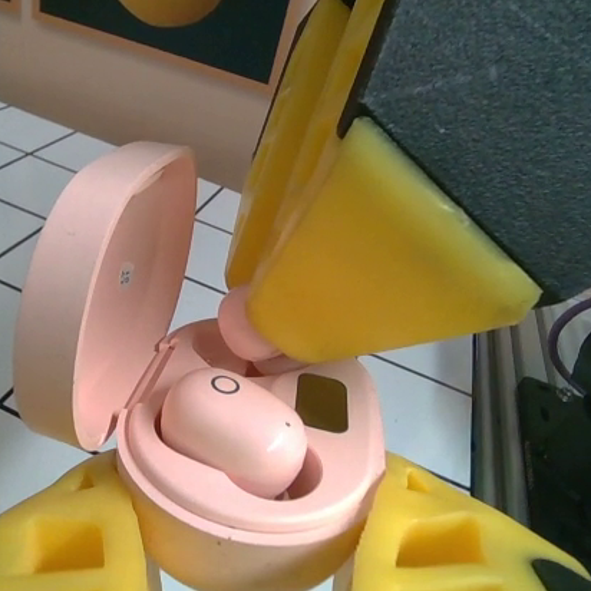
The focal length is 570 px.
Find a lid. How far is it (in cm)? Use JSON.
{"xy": [102, 247], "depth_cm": 6.2}
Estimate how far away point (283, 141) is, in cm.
11.0
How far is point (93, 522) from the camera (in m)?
0.069
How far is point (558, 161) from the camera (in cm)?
6.6
